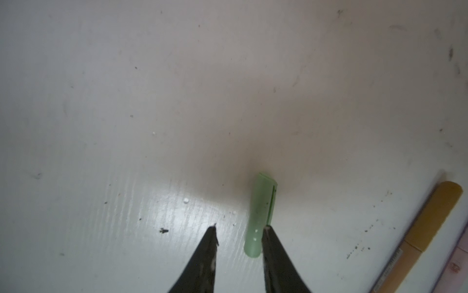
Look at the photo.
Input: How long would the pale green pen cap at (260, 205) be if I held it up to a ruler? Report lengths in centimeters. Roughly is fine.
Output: 7 cm
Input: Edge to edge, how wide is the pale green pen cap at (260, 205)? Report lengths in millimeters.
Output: 17 mm
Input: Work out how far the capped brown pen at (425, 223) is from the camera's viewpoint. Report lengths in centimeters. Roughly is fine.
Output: 14 cm
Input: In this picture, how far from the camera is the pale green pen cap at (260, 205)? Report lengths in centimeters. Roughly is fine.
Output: 12 cm
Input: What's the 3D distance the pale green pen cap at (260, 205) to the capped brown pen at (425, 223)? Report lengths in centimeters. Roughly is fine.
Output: 14 cm
